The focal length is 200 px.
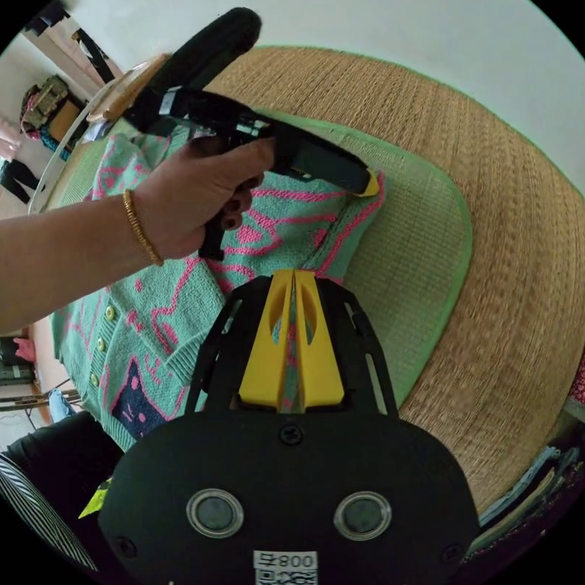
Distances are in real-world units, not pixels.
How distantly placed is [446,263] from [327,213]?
6.17 inches

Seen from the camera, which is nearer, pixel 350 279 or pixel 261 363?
pixel 261 363

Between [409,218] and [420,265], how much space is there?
60mm

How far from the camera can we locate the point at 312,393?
64 millimetres

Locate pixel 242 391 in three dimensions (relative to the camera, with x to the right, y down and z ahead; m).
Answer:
(-0.017, 0.033, 0.063)

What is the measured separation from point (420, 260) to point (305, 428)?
0.757 ft

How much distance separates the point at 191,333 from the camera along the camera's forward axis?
21.9 cm

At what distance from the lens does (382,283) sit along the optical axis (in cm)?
21.8

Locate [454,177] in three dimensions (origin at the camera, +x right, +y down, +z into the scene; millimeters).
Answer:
(234, -160, 207)

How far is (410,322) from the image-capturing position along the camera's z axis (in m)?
0.208

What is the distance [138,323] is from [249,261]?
183mm

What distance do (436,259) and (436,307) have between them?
2.24 inches

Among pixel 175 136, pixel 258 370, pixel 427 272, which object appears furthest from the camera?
pixel 175 136

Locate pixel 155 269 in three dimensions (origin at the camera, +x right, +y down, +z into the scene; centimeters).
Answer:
(-18.5, -2.8, 23.9)

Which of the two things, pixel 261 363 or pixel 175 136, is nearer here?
pixel 261 363

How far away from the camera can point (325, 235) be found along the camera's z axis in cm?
20.9

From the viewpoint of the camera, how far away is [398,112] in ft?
0.744

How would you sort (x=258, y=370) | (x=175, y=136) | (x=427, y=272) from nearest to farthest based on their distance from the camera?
(x=258, y=370) < (x=427, y=272) < (x=175, y=136)

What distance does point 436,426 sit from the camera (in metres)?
0.190

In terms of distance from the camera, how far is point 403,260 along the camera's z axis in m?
0.215

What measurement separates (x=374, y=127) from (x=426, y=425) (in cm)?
42.1

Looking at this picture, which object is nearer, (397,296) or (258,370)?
(258,370)

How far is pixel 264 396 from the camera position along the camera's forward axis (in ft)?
0.204
